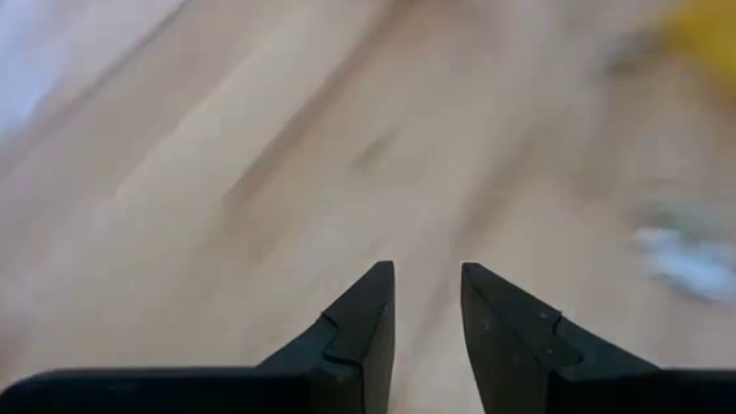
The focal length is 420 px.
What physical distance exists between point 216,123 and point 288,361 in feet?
0.63

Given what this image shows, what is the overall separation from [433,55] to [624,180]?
0.467 feet

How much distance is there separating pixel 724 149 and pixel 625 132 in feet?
0.25

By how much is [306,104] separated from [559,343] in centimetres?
20.2

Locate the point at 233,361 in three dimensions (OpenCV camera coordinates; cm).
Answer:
(-5.8, 6.7, 18.5)

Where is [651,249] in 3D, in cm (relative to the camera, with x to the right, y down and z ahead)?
(16.5, 2.5, 23.4)

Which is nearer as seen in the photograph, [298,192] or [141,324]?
[141,324]

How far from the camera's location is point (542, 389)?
0.06 meters

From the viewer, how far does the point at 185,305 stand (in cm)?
19.1

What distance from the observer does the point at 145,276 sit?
19.3 cm

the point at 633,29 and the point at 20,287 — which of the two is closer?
the point at 20,287

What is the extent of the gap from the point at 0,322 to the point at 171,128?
0.358 feet

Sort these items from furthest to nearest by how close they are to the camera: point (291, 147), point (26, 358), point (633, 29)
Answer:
point (633, 29)
point (291, 147)
point (26, 358)

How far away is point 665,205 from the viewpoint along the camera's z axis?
0.814ft

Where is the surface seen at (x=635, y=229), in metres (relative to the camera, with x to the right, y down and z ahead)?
(0.157, 0.013, 0.238)

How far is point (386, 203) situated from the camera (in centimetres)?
22.3

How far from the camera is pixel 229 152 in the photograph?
0.726 feet

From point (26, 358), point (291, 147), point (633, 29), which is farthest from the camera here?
point (633, 29)

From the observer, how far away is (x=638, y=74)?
0.941 feet

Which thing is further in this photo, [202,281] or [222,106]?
[222,106]

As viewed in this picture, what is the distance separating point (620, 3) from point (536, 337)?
34.8 centimetres

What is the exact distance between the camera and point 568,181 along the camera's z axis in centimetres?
24.4

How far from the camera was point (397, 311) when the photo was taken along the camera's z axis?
202mm
